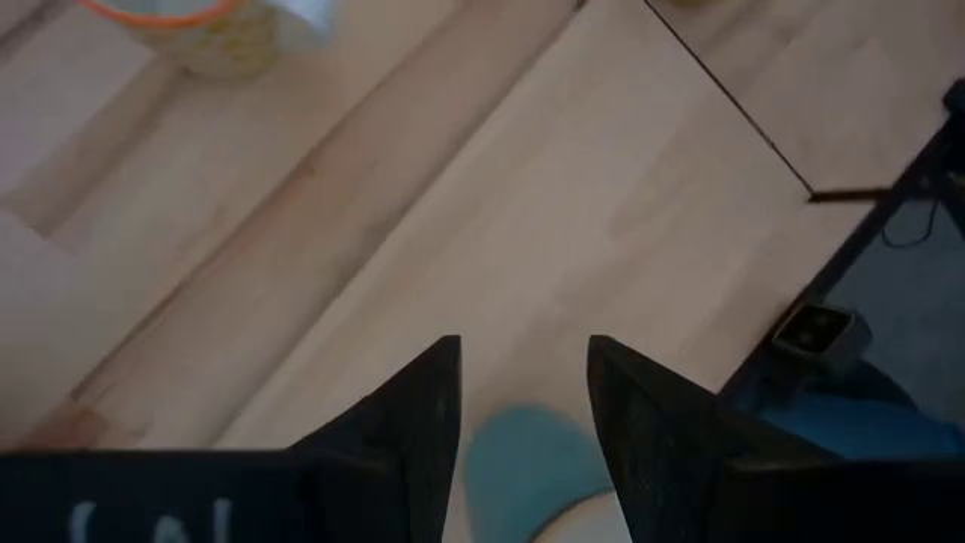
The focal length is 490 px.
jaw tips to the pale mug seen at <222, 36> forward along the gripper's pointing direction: 133 millimeters.
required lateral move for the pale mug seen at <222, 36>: Left.
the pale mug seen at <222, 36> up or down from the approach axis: Up.
